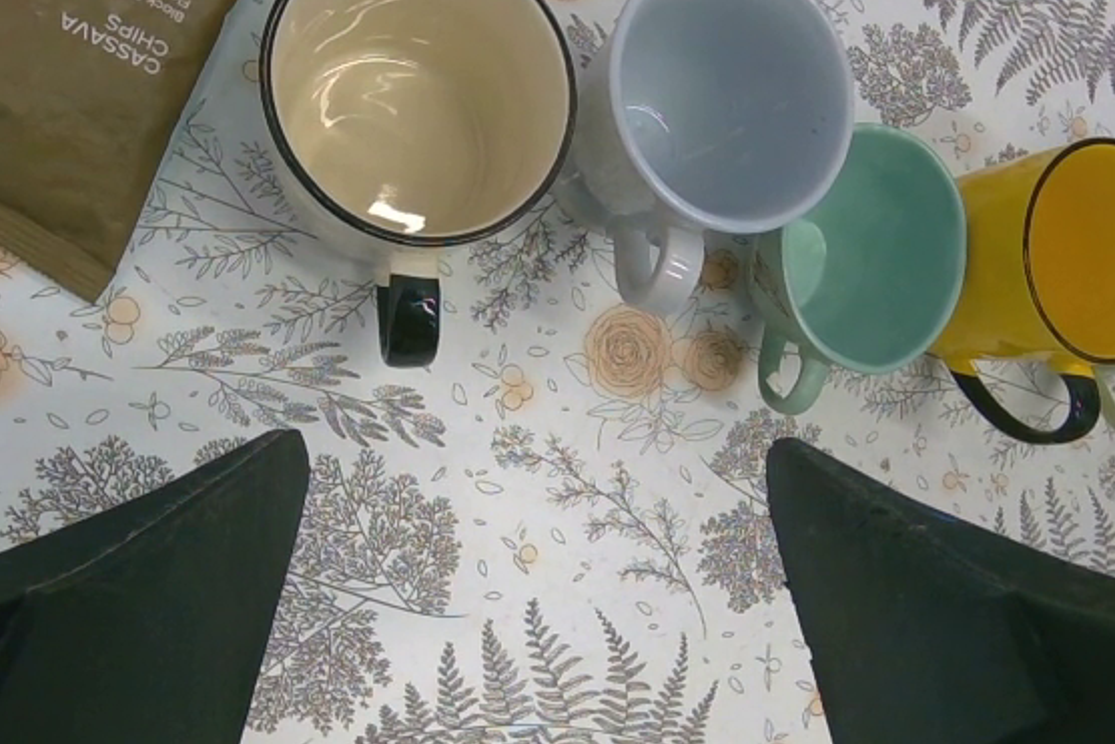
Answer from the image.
Query: A horizontal scan of the image sees the cream mug located at (418,75) before the white mug located at (714,95). At which edge, right or left, does the scan finish?
a) right
b) left
Result: a
Query: To tow the white mug located at (714,95) over to the cream mug located at (418,75), which way should the robot drag it, left or right?
a) left
b) right
Result: a
